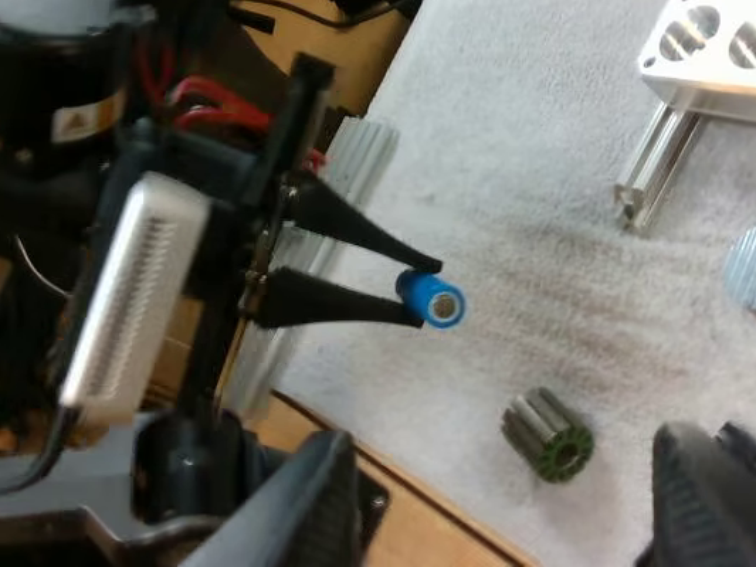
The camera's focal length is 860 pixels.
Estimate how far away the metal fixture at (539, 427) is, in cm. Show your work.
Actual size ≈ 5.5 cm
Edge pixels: (513, 401), (581, 469)
Size in pixels = √((581 - 513)² + (469 - 401)²) = 96 px
Depth = focal length × actual size / size in pixels = 860 × 5.5 / 96 = 49.3 cm
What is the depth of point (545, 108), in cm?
67.3
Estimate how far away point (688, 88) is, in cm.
50.9
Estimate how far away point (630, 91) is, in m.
0.614
